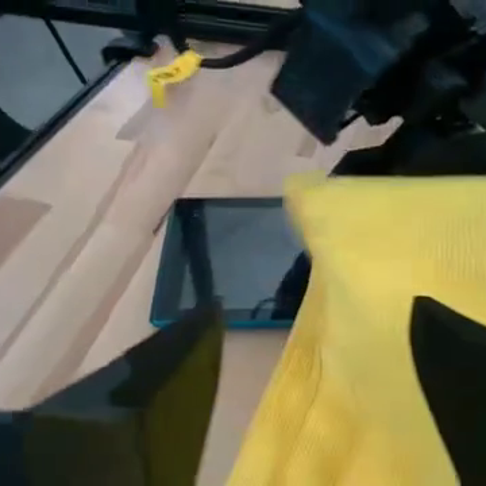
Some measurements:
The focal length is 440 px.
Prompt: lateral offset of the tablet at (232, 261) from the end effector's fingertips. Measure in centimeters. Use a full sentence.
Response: To be in line with the tablet at (232, 261), the fingertips should slide 4.2cm left.

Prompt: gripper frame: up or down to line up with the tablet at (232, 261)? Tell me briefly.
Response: It's down in the gripper's frame.

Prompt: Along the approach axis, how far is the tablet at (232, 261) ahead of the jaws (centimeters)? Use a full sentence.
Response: The axial distance from the jaws to the tablet at (232, 261) is 17.3cm.

